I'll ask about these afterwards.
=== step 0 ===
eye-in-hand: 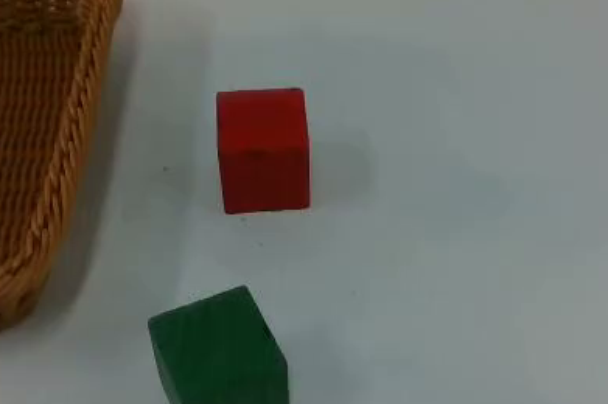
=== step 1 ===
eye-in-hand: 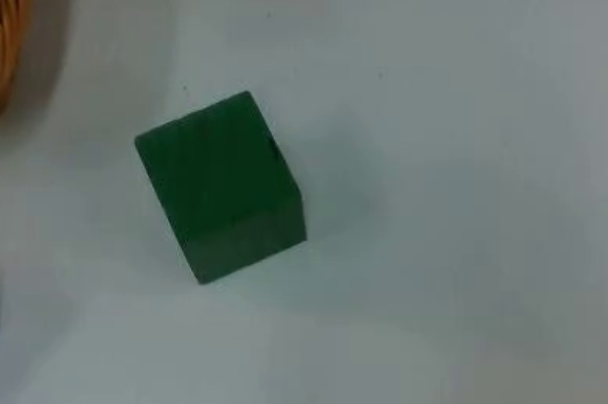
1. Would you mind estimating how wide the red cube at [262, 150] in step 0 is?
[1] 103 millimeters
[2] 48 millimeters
2
